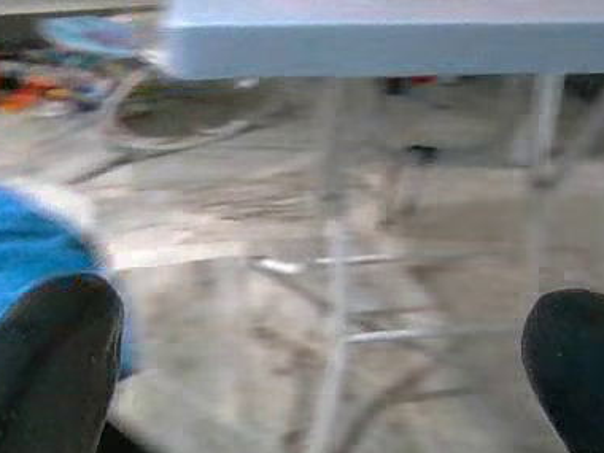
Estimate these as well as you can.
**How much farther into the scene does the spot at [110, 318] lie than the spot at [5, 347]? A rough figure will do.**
Depth difference is 0.02 m.

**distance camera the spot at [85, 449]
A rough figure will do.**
Roughly 0.08 m from the viewpoint.

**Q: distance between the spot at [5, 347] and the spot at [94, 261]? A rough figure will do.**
0.38 m or so.

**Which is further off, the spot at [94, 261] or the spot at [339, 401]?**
The spot at [339, 401] sits farther back.

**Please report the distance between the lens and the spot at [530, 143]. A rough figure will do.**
The spot at [530, 143] sits about 1.03 m away.

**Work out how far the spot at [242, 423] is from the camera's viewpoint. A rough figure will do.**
Estimated at 1.07 m.

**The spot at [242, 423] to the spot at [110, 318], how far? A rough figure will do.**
The distance is about 1.03 m.

